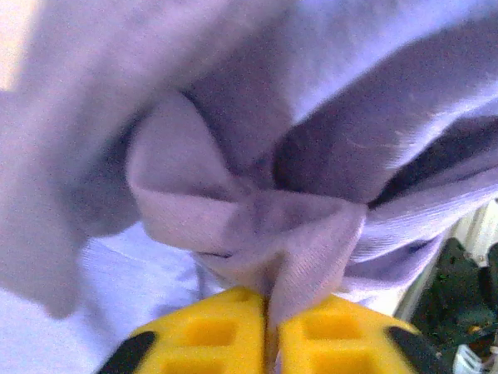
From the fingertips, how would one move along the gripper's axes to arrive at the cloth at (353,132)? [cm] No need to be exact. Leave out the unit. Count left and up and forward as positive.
-2, +5, +0
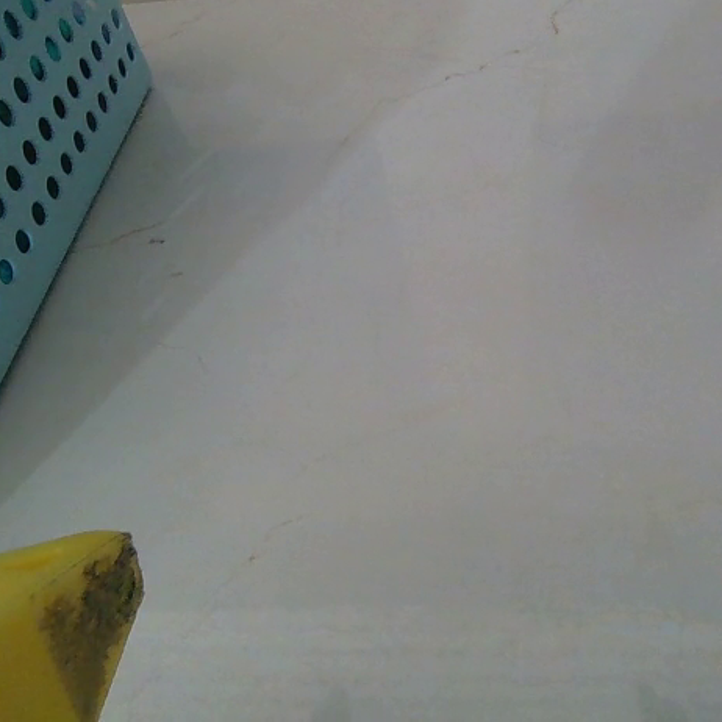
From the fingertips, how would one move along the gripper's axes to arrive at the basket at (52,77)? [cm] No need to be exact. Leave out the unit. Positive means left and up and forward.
+15, +6, +18
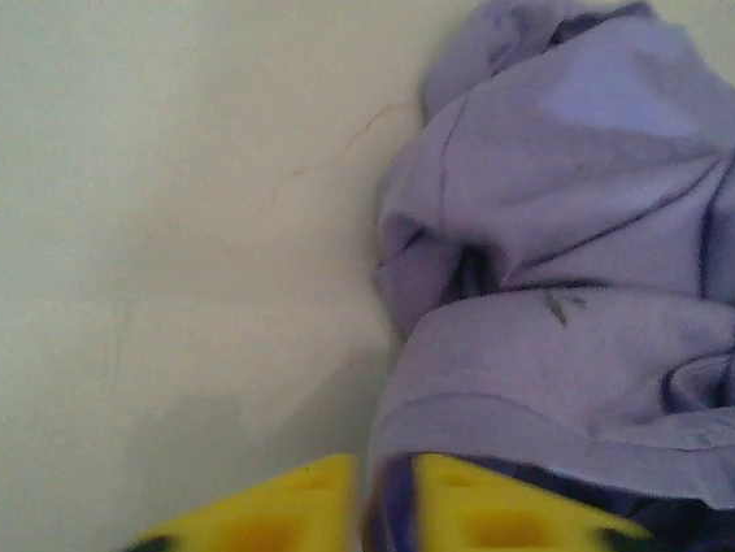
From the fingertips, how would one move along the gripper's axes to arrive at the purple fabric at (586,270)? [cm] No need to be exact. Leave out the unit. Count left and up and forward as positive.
-6, +1, +7
